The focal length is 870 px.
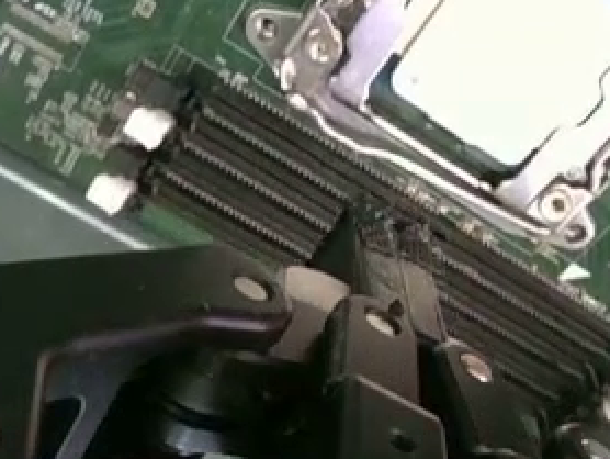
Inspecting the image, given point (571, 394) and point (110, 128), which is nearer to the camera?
point (110, 128)

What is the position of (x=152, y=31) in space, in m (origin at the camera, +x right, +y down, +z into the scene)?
(-0.035, -0.045, 0.206)

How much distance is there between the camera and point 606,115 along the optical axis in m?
0.20

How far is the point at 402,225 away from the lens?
157mm

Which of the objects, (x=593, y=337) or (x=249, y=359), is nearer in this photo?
(x=249, y=359)

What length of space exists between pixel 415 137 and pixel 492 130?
18mm

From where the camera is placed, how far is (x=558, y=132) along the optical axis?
0.20m

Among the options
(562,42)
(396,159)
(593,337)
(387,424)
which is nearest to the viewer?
(387,424)

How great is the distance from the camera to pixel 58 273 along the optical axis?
95 millimetres

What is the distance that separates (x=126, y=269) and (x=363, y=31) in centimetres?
11.0

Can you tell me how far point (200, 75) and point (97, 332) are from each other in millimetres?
128

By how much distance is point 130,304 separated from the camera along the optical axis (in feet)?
0.32

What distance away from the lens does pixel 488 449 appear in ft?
0.33

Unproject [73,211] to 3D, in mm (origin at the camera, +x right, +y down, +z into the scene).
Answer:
(-59, -4, 223)

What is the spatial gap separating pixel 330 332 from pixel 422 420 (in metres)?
0.02

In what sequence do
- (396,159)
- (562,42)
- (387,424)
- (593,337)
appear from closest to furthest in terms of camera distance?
(387,424), (562,42), (396,159), (593,337)

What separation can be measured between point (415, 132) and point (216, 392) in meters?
0.12

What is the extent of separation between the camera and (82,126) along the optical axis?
219 millimetres

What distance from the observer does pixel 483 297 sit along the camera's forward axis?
234 millimetres

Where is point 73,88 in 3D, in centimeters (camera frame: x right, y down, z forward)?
(-5.6, -3.4, 21.5)

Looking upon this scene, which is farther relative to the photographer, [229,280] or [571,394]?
[571,394]

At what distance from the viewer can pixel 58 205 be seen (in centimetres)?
22.2

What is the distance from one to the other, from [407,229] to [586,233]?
0.285 feet
